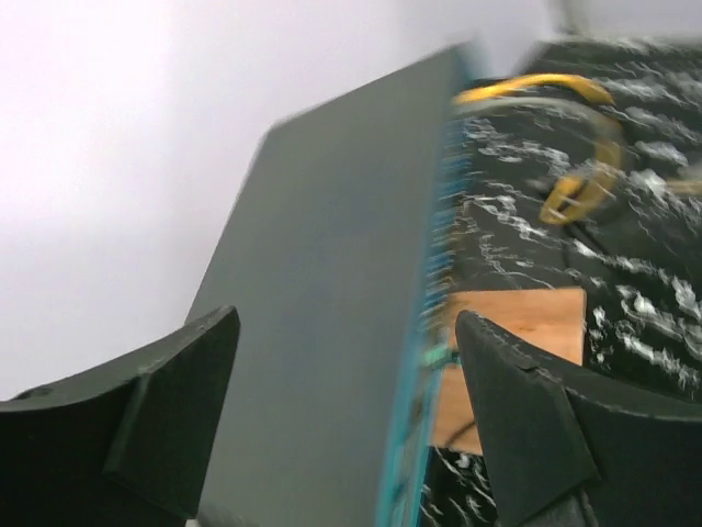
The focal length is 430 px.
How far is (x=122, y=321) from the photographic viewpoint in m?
0.626

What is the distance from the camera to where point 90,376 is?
0.086 m

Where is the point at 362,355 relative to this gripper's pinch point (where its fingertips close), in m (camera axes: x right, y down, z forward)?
(0.009, 0.042, 0.149)

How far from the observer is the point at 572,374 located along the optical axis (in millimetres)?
90

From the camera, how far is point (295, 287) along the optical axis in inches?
15.06

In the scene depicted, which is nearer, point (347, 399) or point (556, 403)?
point (556, 403)

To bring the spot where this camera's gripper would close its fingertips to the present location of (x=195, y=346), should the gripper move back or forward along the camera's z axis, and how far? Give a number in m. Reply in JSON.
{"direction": "back", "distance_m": 0.039}

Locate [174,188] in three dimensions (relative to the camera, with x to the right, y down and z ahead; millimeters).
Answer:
(-250, -111, 599)

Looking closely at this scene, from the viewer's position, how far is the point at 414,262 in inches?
12.22

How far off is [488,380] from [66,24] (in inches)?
23.29

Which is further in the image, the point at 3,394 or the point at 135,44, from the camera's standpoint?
the point at 3,394

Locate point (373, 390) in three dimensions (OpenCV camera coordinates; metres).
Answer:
(0.014, 0.080, 0.278)

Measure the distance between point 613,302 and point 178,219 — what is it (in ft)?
1.938

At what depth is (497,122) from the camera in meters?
0.802

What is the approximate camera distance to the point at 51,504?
62 millimetres

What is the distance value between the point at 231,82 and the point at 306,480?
522 mm

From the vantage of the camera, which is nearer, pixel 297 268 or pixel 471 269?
pixel 297 268

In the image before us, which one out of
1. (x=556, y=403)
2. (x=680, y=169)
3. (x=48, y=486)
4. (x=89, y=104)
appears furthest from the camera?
(x=680, y=169)

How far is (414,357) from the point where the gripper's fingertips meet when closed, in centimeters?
14.7

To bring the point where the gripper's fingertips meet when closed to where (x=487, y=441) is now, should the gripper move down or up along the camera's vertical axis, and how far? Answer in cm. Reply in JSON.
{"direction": "down", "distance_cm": 3.1}

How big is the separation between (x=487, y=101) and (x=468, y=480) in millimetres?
427

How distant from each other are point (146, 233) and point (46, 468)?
1.971 ft

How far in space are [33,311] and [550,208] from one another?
2.419ft

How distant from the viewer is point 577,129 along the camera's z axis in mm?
683

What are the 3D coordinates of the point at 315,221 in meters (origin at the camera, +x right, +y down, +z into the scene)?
(-0.036, -0.045, 0.414)

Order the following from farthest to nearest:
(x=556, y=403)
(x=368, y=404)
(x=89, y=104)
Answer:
(x=89, y=104), (x=368, y=404), (x=556, y=403)

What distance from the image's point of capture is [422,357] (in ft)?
0.948
